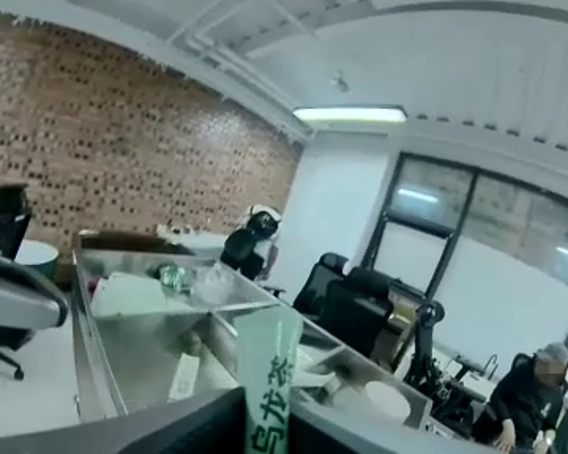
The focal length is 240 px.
So how far away from us is the spot at <213, 117> in this picture? I need it in meters. Leave out the unit.
2.54
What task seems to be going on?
picking up or sorting items in a divided tray
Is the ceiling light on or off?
on
camera to the spot at <101, 357> distance pls
I need it in meters. Leave out the unit.
0.20
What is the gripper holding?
a pale green packet with dark green characters
Now find how far the spot at <317, 145> is from the sachet near <267, 413>. I need it in meters. Leave out the unit.
3.63
Is the sachet near <267, 413> or the spot at <280, 174> the nearer one?
sachet near <267, 413>
